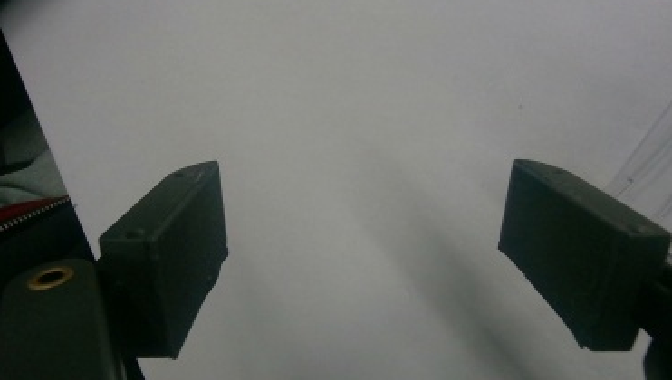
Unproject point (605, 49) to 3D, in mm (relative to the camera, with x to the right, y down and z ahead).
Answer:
(111, -58, 161)

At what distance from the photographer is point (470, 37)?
7.20 inches

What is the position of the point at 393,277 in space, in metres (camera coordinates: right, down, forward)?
(0.022, 0.033, 0.148)

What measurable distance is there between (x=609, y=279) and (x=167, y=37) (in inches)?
10.46

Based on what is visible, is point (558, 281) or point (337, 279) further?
point (337, 279)

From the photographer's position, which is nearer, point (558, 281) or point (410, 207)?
point (558, 281)

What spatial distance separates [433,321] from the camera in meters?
0.137

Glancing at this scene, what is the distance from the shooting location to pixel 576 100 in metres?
0.155

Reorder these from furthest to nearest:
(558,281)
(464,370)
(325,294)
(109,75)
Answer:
(109,75), (325,294), (464,370), (558,281)

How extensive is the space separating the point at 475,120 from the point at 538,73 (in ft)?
0.111

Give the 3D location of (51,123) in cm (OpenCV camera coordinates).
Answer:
(-18.2, -4.2, 25.1)

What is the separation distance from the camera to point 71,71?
0.268 m

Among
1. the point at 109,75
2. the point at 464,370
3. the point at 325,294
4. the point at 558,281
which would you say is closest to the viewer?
the point at 558,281

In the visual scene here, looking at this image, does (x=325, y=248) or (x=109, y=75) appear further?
(x=109, y=75)

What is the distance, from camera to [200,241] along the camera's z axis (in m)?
0.088

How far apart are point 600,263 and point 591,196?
1.5 centimetres

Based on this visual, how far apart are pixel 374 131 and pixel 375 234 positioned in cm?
4.8

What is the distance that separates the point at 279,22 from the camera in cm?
22.6

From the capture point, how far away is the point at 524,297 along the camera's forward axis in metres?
0.132

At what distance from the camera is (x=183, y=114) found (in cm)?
21.8

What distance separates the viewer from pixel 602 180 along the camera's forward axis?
0.140 meters

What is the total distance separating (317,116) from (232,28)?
0.094 metres

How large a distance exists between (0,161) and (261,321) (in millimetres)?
1350
